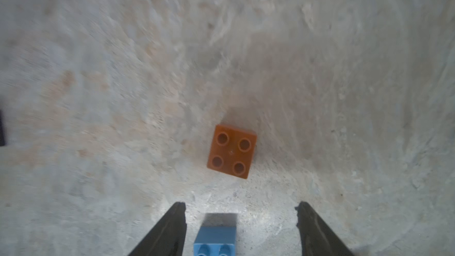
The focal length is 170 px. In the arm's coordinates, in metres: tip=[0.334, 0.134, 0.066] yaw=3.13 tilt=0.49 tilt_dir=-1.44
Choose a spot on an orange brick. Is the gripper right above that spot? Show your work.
Orange brick: at (231, 151)
Spot straight below the gripper: (245, 174)
Gap right in the image ≈ -0.010 m
Gap up in the image ≈ 0.023 m
Image right, in the arm's axes = (cos(yaw), sin(yaw)) = (cos(3.13), sin(3.13)) = (-1.000, 0.012)
Image up, in the arm's axes = (-sin(yaw), cos(yaw)) = (-0.012, -1.000)
Move = gap right × image right + gap up × image up = -0.010 × (-1.000, 0.012) + 0.023 × (-0.012, -1.000) = (0.010, -0.023) m
Goal = tip + move = (0.334, 0.134) + (0.010, -0.023) = (0.344, 0.111) m
Distance to move = √(0.010² + (-0.023)²) = 0.025 m
Lined up (within 0.02 m)? 0.025 ≥ 0.02, so no
